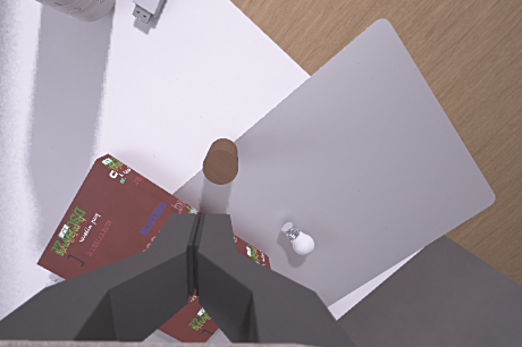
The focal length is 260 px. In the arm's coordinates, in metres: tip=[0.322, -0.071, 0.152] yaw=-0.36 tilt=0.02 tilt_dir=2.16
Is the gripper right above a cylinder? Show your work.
Cylinder: pixel (221, 162)
Spot straight below the gripper: (218, 163)
Error right in the image ≈ 0.002 m
Error up in the image ≈ 0.000 m
Image right, in the arm's axes = (cos(yaw), sin(yaw)) = (cos(-0.36), sin(-0.36)) = (0.936, -0.352)
Image up, in the arm's axes = (-sin(yaw), cos(yaw)) = (0.352, 0.936)
Move = error right × image right + error up × image up = 0.002 × (0.936, -0.352) + 0.000 × (0.352, 0.936) = (0.002, -0.001) m
Target = tip + move = (0.322, -0.071) + (0.002, -0.001) = (0.324, -0.072) m
Length of the move = √(0.002² + (-0.001)²) = 0.002 m
Lined up (within 0.02 m)? 0.002 < 0.02, so yes
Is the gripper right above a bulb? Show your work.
Bulb: pixel (299, 239)
Spot straight below the gripper: (218, 163)
Error right in the image ≈ 0.081 m
Error up in the image ≈ -0.090 m
Image right, in the arm's axes = (cos(yaw), sin(yaw)) = (cos(-0.36), sin(-0.36)) = (0.936, -0.352)
Image up, in the arm's axes = (-sin(yaw), cos(yaw)) = (0.352, 0.936)
Move = error right × image right + error up × image up = 0.081 × (0.936, -0.352) + (-0.090) × (0.352, 0.936) = (0.044, -0.113) m
Target = tip + move = (0.322, -0.071) + (0.044, -0.113) = (0.366, -0.184) m
Length of the move = √(0.044² + (-0.113)²) = 0.121 m
Lined up (within 0.02 m)? 0.121 ≥ 0.02, so no
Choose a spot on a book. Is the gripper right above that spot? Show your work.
Book: pixel (124, 229)
Spot straight below the gripper: (218, 163)
Error right in the image ≈ -0.098 m
Error up in the image ≈ -0.082 m
Image right, in the arm's axes = (cos(yaw), sin(yaw)) = (cos(-0.36), sin(-0.36)) = (0.936, -0.352)
Image up, in the arm's axes = (-sin(yaw), cos(yaw)) = (0.352, 0.936)
Move = error right × image right + error up × image up = -0.098 × (0.936, -0.352) + (-0.082) × (0.352, 0.936) = (-0.121, -0.042) m
Target = tip + move = (0.322, -0.071) + (-0.121, -0.042) = (0.201, -0.113) m
Length of the move = √((-0.121)² + (-0.042)²) = 0.128 m
Lined up (within 0.02 m)? 0.128 ≥ 0.02, so no
